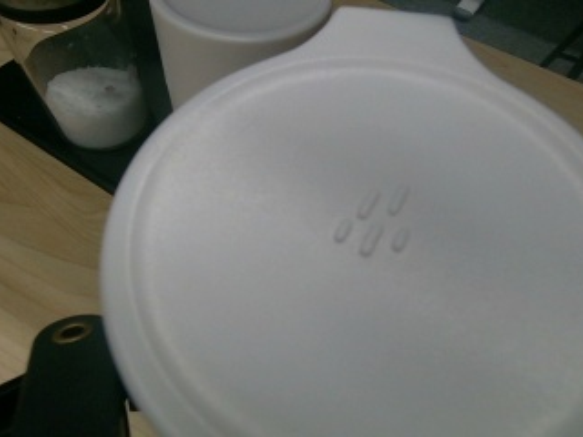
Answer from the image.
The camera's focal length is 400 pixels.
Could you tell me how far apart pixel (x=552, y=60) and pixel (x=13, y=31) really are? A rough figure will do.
1658 millimetres.

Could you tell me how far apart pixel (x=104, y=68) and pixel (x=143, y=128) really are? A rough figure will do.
44 millimetres.

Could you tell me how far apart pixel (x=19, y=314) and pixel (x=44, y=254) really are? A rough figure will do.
36 millimetres.

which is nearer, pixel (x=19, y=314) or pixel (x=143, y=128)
Pixel (x=19, y=314).

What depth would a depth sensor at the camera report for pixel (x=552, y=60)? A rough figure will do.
1390 millimetres.

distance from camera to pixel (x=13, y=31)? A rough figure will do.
222 millimetres.

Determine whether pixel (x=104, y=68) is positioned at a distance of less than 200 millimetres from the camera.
Nope.

